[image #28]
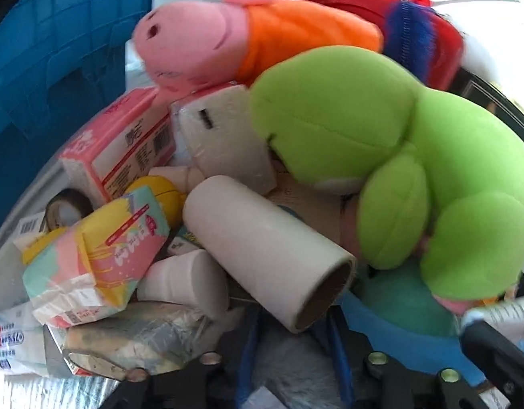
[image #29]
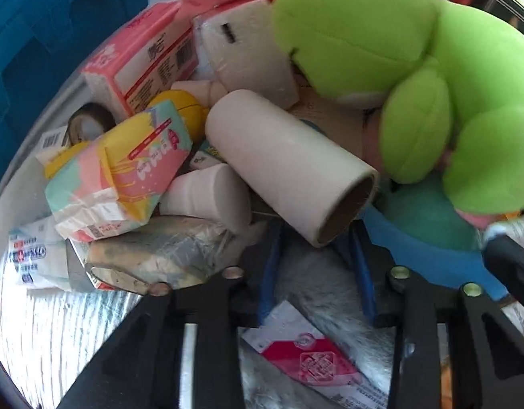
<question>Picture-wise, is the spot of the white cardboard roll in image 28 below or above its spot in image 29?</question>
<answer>below</answer>
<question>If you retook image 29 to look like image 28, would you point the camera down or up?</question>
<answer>up</answer>
